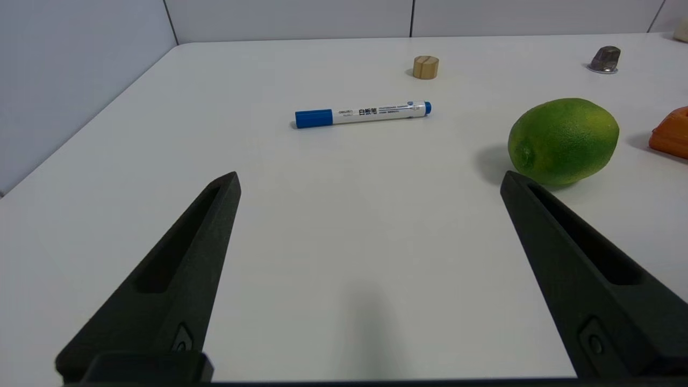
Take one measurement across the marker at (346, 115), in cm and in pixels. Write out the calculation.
Real span ≈ 14.3 cm
Opposite edges: (296, 120), (431, 107)
Span in the image = √((431 − 296)² + (120 − 107)²) = 136 px
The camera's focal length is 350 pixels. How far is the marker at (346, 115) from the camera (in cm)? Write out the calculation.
Distance = focal length × real span / span in the image = 350 × 14.3 / 136 = 36.8 cm
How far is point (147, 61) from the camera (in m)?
0.503
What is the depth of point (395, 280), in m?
0.219
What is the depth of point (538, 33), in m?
0.591
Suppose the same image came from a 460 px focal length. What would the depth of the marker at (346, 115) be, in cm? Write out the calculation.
Distance = focal length × real span / span in the image = 460 × 14.3 / 136 = 48.4 cm
